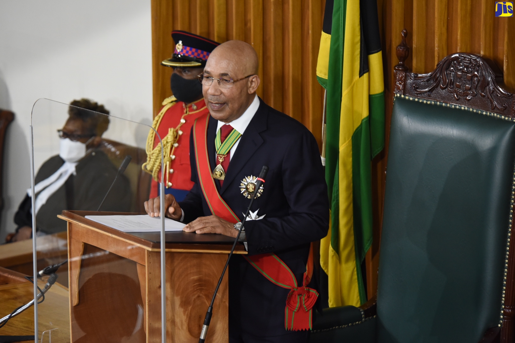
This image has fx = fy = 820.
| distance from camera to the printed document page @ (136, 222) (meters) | 1.972 |
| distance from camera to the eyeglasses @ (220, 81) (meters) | 2.424 |
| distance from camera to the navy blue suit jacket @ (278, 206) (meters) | 2.404 |
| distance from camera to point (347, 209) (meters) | 2.886 |
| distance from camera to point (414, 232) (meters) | 2.518 |
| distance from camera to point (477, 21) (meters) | 2.605 |
